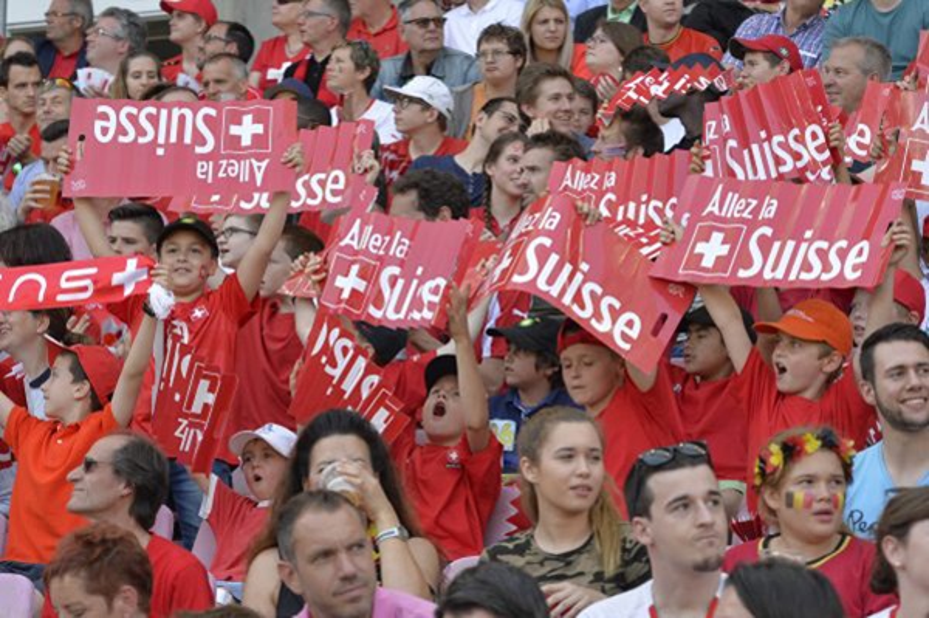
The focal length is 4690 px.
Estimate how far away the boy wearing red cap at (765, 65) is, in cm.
2264.1
